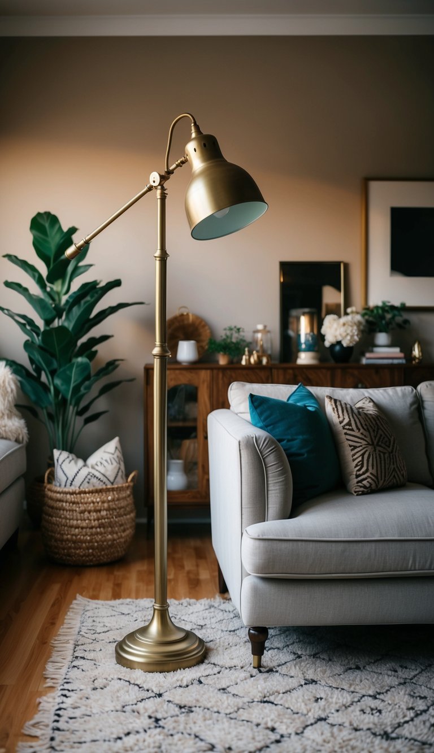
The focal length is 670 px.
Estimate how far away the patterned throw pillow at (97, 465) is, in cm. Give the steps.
Edges: (54, 474), (123, 460)
Physical size ~ 33.9 cm
Size in pixels = sqrt((123 - 54)**2 + (474 - 460)**2) = 70 px
Distance from the camera = focal length * physical size / size in pixels = 670 * 33.9 / 70 = 324.5 cm
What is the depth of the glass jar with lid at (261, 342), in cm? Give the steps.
Edges: (263, 324), (263, 354)
Physical size ~ 17.5 cm
Size in pixels = 354 - 324 = 30 px
Distance from the camera = focal length * physical size / size in pixels = 670 * 17.5 / 30 = 390.8 cm
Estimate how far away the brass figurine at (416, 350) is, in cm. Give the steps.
Edges: (417, 340), (417, 363)
Physical size ~ 13.0 cm
Size in pixels = 363 - 340 = 23 px
Distance from the camera = focal length * physical size / size in pixels = 670 * 13.0 / 23 = 378.7 cm
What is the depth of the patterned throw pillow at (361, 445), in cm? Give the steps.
Edges: (329, 395), (355, 495)
Physical size ~ 37.0 cm
Size in pixels = sqrt((355 - 329)**2 + (495 - 395)**2) = 103 px
Distance from the camera = focal length * physical size / size in pixels = 670 * 37.0 / 103 = 240.7 cm
